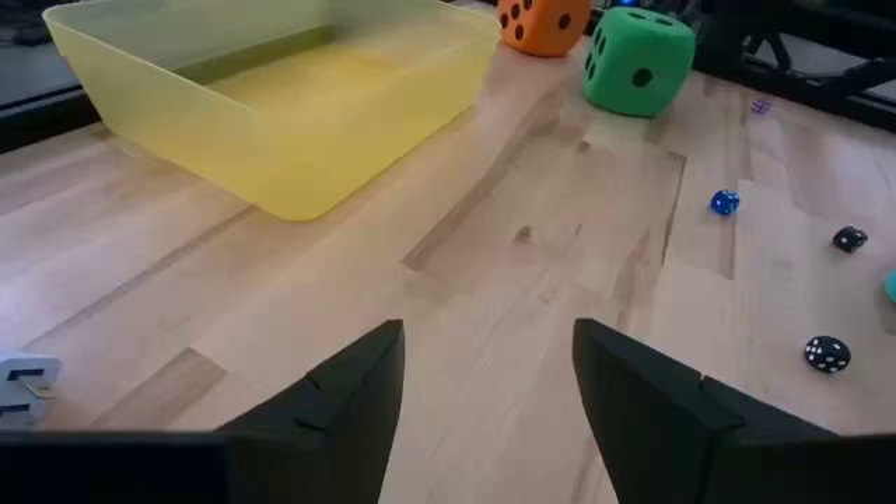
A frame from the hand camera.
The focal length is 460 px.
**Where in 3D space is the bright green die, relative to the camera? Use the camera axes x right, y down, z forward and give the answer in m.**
(0.168, -0.175, 0.404)

